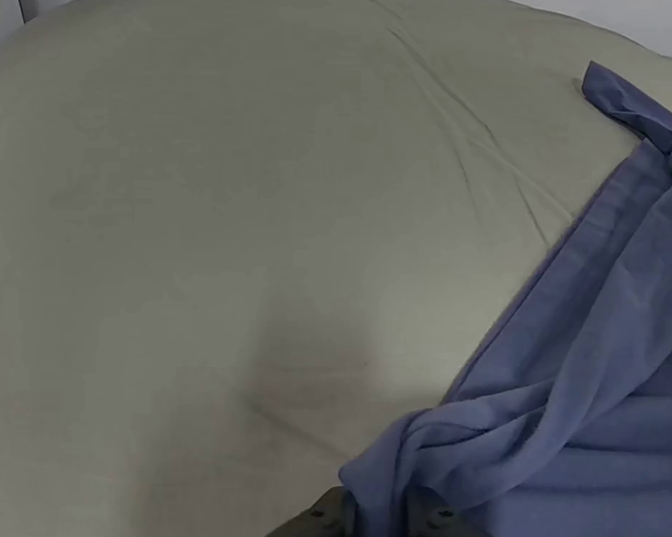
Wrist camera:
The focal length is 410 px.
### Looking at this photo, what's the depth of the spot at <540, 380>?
0.145 m

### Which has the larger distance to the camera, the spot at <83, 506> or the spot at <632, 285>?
The spot at <632, 285>

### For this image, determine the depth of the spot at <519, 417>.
0.127 m

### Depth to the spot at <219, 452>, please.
0.135 m

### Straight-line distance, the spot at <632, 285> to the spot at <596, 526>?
0.121 m

